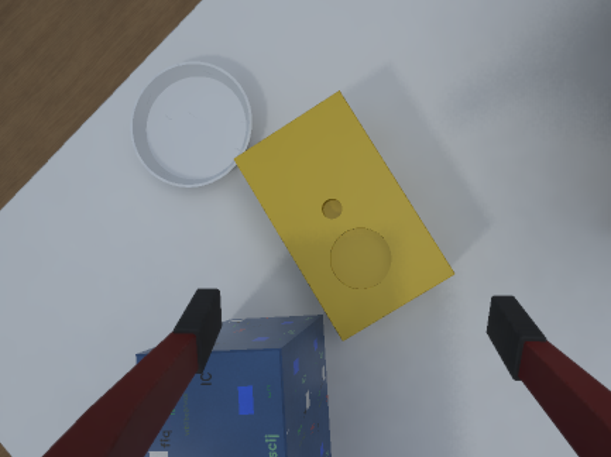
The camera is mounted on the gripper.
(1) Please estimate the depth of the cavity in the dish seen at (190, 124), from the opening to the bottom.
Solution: 0.9 cm
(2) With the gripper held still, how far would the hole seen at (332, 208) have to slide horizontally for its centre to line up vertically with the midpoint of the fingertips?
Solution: 4.7 cm
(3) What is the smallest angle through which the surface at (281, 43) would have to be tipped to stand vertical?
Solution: 90 deg
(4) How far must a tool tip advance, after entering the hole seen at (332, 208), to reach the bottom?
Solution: 0.6 cm
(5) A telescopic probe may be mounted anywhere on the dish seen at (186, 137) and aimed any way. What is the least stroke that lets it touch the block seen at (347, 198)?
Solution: 0.9 cm
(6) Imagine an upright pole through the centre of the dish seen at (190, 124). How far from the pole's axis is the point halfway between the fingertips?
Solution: 14.9 cm
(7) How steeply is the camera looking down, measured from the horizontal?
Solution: 80 deg
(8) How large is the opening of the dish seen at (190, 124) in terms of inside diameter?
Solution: 7.5 cm
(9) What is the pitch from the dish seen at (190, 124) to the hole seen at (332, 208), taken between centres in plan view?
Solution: 10.7 cm
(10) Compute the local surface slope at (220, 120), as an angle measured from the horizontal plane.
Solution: 0 deg
